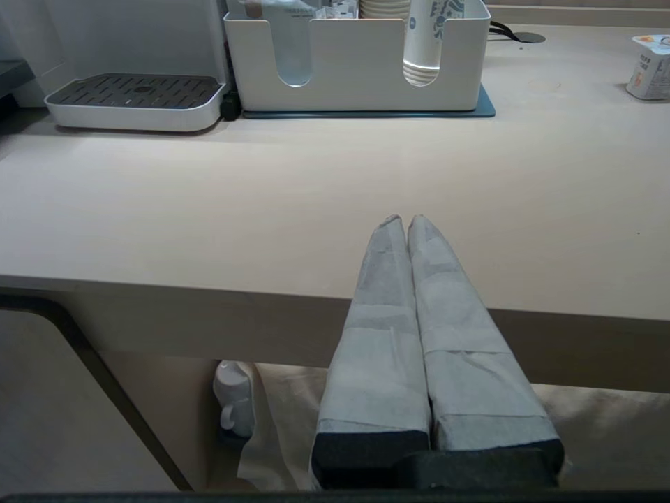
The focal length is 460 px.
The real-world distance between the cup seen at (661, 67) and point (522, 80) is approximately 16.3 cm.
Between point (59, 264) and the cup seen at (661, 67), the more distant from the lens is the cup seen at (661, 67).
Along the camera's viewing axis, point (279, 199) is 42.1 cm out.
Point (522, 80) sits 61.0 cm from the camera.
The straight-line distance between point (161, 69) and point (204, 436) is 51.4 cm.
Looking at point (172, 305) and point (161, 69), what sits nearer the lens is point (172, 305).
